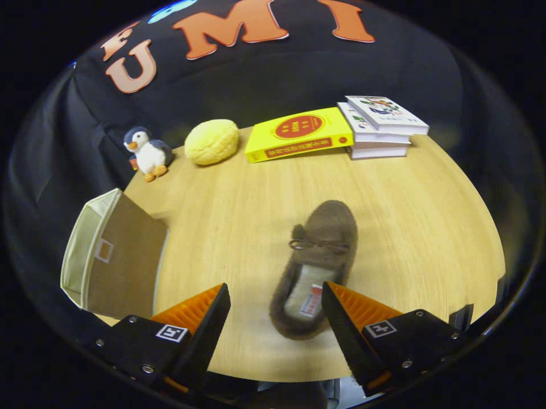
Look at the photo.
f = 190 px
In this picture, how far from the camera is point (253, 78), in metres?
about 0.515 metres

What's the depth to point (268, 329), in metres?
about 0.215 metres

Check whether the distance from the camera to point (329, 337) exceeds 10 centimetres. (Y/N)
Y

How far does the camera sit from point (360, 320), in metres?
about 0.077 metres

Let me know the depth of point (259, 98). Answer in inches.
about 23.1 inches

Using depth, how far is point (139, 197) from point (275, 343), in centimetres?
about 63.3 centimetres

